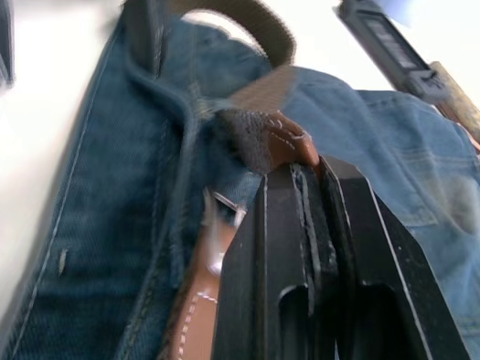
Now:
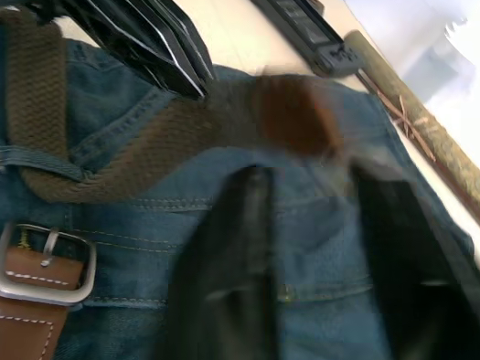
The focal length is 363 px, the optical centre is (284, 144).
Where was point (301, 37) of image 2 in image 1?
[391, 60]
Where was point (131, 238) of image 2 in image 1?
hidden
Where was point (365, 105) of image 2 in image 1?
[455, 135]
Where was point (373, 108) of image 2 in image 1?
[462, 139]
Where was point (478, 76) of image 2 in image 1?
out of view
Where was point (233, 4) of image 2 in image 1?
[327, 19]
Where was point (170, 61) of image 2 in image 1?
moved
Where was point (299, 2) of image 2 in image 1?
[387, 26]
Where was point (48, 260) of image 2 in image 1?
hidden
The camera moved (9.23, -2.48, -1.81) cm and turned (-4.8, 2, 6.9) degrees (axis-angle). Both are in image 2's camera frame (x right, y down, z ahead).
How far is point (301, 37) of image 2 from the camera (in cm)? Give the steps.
In image 1: (391, 60)
Lens distortion: small
Without the rotation = (391, 60) rotated by (4.8, -2, -6.9) degrees = (367, 16)
Disparity in x = 367 − 301 = 66 px
Pixels from centre = 367 − 284 = 83 px
Depth = (focal length × move right − pixels from centre × move ahead) ÷ disparity = (363 × 9.23 − 83 × (-1.81)) ÷ 66 = (3350.49 − (-150.23)) ÷ 66 = 3500.72 ÷ 66 = 53.0 cm
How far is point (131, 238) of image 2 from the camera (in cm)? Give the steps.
In image 1: hidden, so can't triangulate
Depth ≈ 21.4 cm
